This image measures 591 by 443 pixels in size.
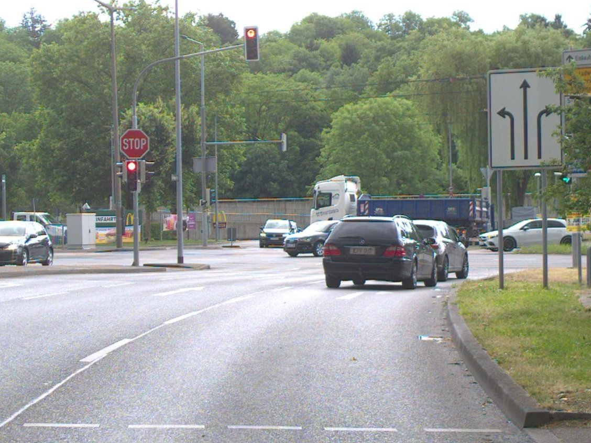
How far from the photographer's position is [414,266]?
117 feet

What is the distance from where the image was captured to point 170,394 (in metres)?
14.0

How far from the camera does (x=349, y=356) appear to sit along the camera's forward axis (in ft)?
59.1

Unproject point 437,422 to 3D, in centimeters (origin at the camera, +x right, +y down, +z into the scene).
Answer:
(100, 141, 1273)

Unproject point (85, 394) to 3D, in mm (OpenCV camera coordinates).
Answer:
(-1645, 1343, 13988)

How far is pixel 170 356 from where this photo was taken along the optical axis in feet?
57.4

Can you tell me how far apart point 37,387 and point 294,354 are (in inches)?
170

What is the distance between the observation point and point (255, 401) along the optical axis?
13.7 m

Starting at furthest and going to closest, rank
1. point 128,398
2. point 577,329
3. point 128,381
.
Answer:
point 577,329
point 128,381
point 128,398

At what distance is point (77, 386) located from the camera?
1441cm

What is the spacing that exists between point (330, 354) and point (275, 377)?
2650 millimetres

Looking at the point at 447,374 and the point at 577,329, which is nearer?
the point at 447,374

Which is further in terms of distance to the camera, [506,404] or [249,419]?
[506,404]

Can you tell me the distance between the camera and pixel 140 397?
45.1 feet

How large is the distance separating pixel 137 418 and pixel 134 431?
2.56ft

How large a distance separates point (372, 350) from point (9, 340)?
3878 mm

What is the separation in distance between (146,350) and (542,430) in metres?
6.92

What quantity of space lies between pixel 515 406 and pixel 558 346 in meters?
4.03

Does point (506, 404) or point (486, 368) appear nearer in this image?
point (506, 404)

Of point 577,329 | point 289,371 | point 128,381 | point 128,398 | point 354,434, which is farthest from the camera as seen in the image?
point 577,329

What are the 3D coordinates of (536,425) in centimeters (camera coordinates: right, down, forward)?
(159, 134, 1196)

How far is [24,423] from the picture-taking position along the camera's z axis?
39.5 ft

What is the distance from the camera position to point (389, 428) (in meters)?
12.3
